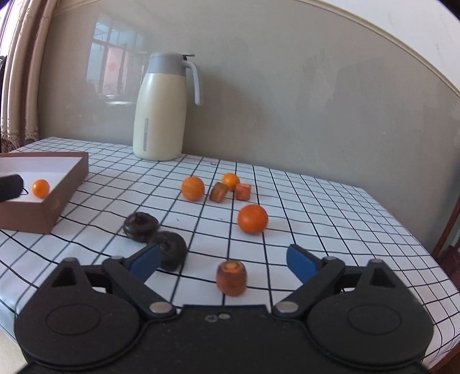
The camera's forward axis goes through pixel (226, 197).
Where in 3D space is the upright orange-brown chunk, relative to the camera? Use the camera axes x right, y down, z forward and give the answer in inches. [0.2, 3.0, 7.4]
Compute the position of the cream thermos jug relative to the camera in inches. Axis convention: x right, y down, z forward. [-6.0, -8.3, 18.1]
